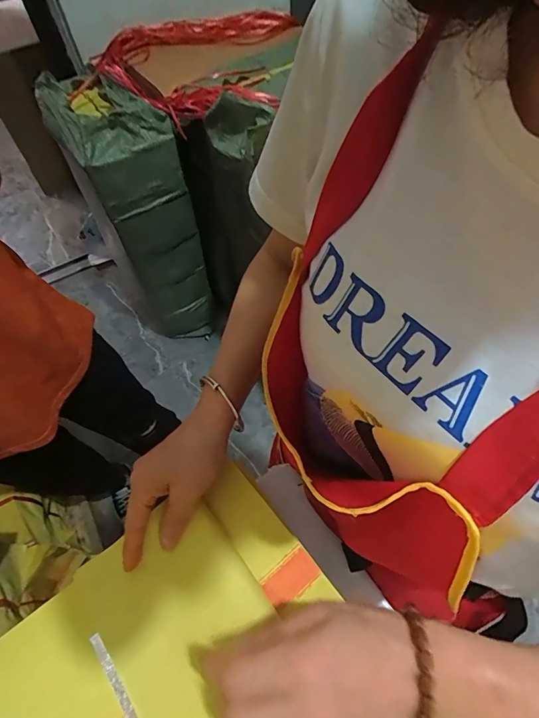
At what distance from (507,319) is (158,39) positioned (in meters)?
1.804

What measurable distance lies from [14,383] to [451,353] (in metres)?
0.627

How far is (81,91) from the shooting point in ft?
3.774

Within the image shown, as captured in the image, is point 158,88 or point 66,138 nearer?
point 66,138

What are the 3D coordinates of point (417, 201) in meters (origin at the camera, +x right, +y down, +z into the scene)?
(0.064, -0.068, 0.169)

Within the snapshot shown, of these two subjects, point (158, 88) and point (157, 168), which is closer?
point (157, 168)

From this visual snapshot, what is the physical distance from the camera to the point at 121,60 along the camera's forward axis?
4.463 feet

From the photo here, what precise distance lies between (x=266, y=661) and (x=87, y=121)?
1.194 metres

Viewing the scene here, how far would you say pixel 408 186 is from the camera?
172 mm

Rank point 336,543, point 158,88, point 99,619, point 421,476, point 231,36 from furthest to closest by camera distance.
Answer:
point 231,36 > point 158,88 > point 336,543 > point 99,619 > point 421,476

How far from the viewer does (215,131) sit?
3.101 feet

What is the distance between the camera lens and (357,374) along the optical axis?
0.198 meters

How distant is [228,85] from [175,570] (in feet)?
4.120

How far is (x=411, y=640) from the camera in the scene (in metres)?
0.213

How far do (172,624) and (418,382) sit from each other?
26.1 centimetres

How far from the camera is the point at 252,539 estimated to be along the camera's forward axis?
1.063ft

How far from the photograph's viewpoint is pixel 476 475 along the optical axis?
0.535 ft

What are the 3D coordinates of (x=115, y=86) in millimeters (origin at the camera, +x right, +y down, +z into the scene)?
(-458, -813, 1168)

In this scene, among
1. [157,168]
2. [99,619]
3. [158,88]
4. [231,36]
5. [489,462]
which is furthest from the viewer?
[231,36]

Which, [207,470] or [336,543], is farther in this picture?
[336,543]

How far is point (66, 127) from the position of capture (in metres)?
1.058

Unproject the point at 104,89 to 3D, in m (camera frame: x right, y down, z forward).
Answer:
(-0.469, -0.765, 1.113)

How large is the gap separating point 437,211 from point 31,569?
0.981m
